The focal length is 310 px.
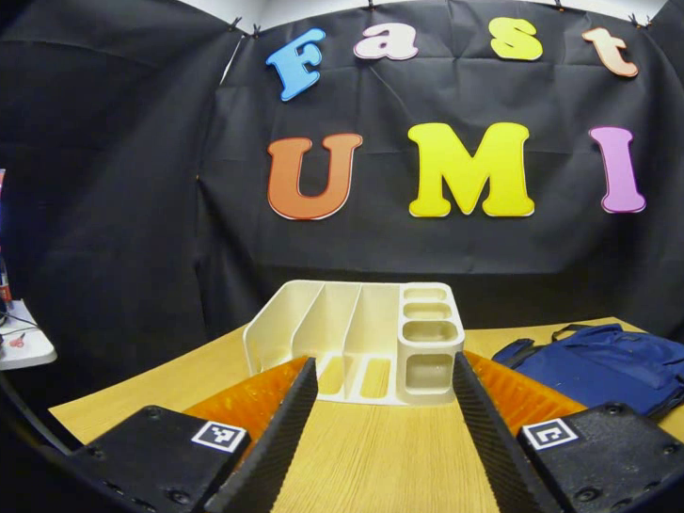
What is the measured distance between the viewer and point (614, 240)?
21.93 inches

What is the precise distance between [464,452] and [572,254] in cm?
63.6

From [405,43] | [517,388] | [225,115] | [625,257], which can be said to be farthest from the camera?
[225,115]

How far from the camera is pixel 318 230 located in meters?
0.854

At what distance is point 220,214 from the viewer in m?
0.924

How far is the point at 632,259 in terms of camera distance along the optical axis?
21.01 inches

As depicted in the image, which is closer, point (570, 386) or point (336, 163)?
point (570, 386)

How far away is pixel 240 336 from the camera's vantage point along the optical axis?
0.723 meters

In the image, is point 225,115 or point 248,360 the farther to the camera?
point 225,115

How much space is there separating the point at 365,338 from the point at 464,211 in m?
0.451

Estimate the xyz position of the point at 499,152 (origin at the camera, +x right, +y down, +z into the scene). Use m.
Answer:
(0.424, -0.321, 0.685)

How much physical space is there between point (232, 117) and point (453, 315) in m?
1.006

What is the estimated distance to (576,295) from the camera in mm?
632

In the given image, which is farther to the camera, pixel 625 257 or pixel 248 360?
pixel 625 257

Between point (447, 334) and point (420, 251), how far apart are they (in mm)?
363

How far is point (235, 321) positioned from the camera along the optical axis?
0.962 meters

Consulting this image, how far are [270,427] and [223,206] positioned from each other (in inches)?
37.14

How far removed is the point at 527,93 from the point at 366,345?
2.998ft

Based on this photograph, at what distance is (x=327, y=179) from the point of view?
84.5 cm

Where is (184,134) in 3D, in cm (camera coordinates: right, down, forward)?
(-58.1, -46.7, 87.0)

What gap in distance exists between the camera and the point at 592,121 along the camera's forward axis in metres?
0.543

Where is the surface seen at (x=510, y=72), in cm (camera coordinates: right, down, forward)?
(49.4, -64.3, 63.5)

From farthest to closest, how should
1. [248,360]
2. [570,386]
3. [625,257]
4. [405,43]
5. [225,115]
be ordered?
[225,115] > [405,43] > [625,257] > [248,360] > [570,386]
